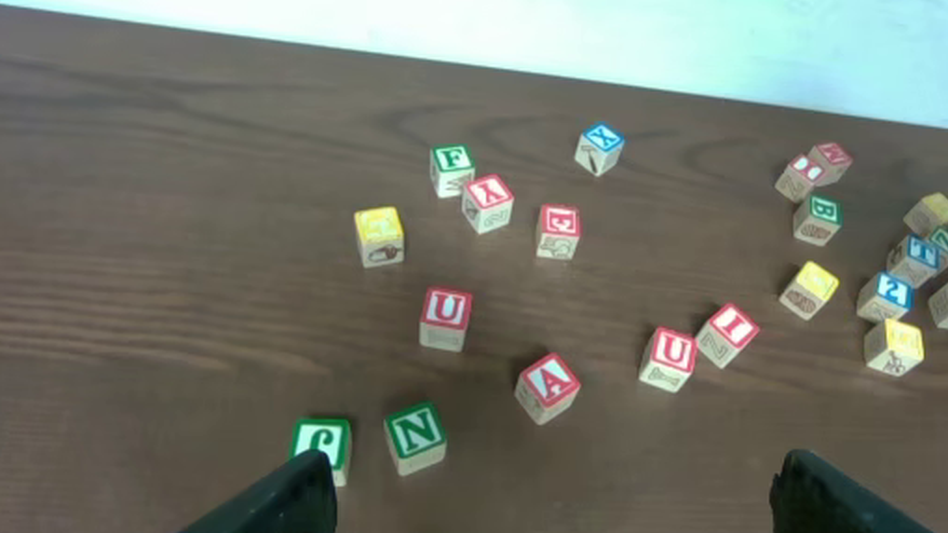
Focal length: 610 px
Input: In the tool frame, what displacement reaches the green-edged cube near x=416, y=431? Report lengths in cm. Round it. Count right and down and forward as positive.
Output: [-8, 17, 21]
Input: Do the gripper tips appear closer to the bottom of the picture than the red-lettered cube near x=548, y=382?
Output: Yes.
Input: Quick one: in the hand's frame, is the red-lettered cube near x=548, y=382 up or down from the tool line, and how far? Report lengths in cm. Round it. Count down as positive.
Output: 17
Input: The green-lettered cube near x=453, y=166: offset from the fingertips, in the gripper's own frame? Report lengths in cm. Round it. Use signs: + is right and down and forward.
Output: [-8, 7, 41]
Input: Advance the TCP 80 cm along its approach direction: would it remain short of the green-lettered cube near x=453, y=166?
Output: No.
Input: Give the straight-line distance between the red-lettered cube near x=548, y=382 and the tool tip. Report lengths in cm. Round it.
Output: 30
